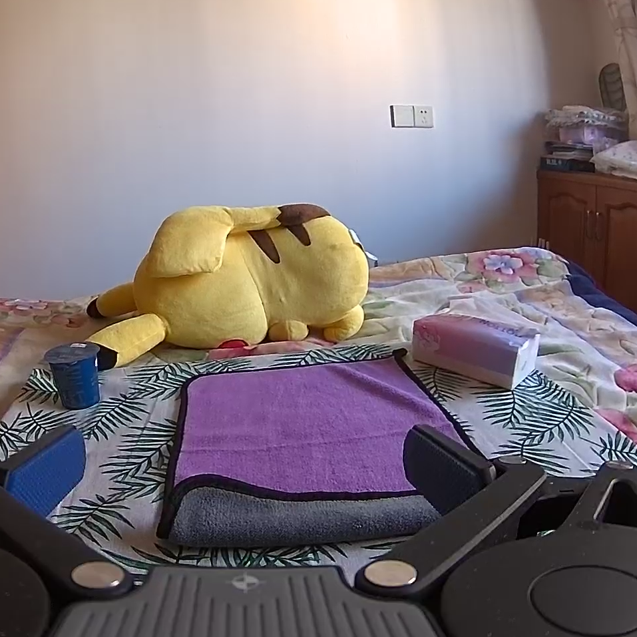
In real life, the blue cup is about 79 mm long.
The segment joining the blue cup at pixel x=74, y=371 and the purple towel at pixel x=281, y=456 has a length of 257 mm.
